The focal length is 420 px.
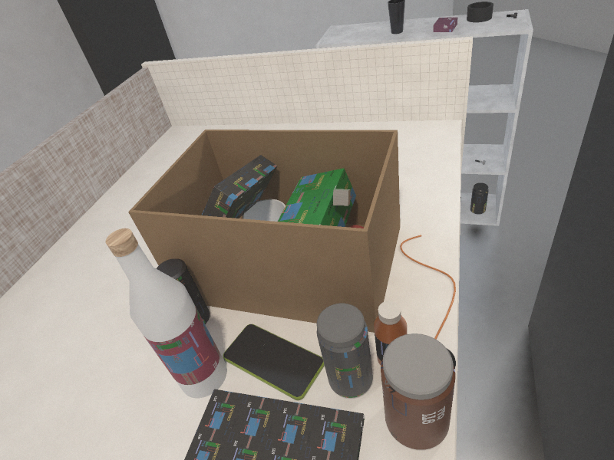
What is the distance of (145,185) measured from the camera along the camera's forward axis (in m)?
1.153

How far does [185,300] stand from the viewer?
21.54 inches

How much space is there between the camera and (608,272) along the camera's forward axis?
2.910ft

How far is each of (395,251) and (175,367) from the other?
44.3 cm

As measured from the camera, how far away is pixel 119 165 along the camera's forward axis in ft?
3.938

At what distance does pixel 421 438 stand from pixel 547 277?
1.092 metres

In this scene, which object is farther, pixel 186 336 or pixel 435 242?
pixel 435 242

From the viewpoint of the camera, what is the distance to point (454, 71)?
3.479 ft

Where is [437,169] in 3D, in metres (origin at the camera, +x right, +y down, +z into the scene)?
(0.304, -0.143, 0.988)

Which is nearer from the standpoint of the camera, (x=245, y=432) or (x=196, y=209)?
(x=245, y=432)

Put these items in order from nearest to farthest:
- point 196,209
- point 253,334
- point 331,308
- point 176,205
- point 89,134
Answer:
point 331,308 → point 253,334 → point 176,205 → point 196,209 → point 89,134

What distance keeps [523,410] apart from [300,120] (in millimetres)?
1196

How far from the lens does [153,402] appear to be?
2.143 feet

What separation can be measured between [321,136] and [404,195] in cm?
27.0

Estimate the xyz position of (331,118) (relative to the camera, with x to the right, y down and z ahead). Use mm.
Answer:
(73, -328, 1240)

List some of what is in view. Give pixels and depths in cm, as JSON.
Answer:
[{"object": "phone", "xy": [275, 361], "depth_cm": 66.2}, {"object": "box", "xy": [240, 189], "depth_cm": 70.4}, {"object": "jar", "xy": [417, 390], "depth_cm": 45.1}]

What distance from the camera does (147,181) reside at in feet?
3.826

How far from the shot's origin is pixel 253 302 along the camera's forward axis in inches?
28.71
